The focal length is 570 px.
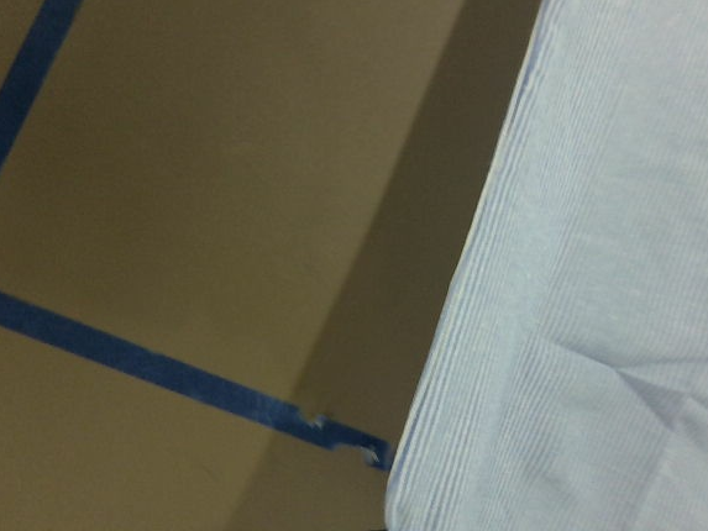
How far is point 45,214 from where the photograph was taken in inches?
7.57

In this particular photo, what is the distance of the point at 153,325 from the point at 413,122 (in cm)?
12.0

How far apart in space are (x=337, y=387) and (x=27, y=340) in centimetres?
10.7

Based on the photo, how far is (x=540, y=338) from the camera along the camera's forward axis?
0.21 m

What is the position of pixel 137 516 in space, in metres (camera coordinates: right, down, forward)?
(-0.075, 0.087, 0.199)

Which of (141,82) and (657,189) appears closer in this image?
(141,82)

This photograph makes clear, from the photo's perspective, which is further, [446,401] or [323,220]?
[323,220]

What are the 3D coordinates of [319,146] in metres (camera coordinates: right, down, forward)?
(-0.013, -0.044, 0.211)

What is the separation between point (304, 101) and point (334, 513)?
15.2 centimetres

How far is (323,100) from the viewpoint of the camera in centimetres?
21.1

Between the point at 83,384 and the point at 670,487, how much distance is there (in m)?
0.22

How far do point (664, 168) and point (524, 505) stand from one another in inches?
5.51

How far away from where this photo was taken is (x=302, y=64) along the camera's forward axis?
20.9cm

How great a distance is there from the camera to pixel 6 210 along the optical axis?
0.19 metres

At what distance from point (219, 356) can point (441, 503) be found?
0.295ft

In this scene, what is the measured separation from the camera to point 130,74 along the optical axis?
196 millimetres

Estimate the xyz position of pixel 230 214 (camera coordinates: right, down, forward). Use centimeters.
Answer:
(-4.4, -1.8, 20.6)

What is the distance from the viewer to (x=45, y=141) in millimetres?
191

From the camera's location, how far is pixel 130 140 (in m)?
0.20

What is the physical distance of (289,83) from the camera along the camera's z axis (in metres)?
0.21

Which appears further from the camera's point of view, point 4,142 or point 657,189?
point 657,189
